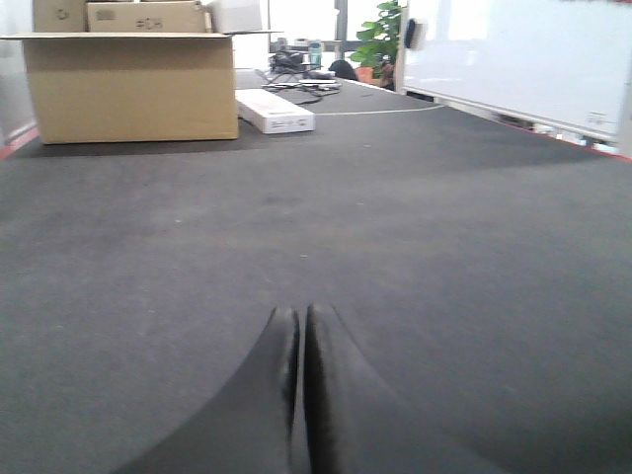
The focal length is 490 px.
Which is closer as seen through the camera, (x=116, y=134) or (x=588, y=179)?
(x=588, y=179)

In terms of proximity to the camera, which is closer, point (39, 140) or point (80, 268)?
point (80, 268)

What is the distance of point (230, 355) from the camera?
40.9 cm

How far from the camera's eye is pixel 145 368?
0.396 meters

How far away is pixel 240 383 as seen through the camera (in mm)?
82

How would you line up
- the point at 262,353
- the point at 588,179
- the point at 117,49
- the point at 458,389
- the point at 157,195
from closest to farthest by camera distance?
the point at 262,353, the point at 458,389, the point at 157,195, the point at 588,179, the point at 117,49

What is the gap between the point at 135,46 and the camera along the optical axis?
3.563 feet

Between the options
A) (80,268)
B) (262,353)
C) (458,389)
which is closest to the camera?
(262,353)

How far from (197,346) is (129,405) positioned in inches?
3.05

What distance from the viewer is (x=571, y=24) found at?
3.826ft

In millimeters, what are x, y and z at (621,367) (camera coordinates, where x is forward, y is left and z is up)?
(395, -256, -123)

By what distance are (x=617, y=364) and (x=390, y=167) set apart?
604 millimetres

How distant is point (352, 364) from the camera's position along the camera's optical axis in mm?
89

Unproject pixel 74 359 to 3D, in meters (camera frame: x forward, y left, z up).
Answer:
(0.407, 0.188, -0.120)

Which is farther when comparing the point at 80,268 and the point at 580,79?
the point at 580,79

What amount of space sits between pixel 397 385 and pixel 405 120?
115.7cm

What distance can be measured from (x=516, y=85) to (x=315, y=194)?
87.1 centimetres

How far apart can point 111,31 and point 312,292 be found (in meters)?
0.897

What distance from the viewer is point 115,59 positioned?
109.0cm

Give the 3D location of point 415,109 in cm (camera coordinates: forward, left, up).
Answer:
(163.8, -37.5, 35.4)

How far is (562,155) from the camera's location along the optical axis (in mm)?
1032

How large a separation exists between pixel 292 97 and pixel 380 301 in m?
1.583

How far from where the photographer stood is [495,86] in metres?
1.469
